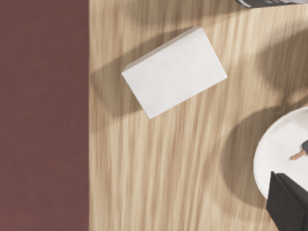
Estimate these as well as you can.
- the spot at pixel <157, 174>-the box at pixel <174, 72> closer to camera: The box at pixel <174, 72>
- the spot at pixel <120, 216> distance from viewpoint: 42.8 cm
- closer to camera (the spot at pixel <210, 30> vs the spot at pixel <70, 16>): The spot at pixel <210, 30>
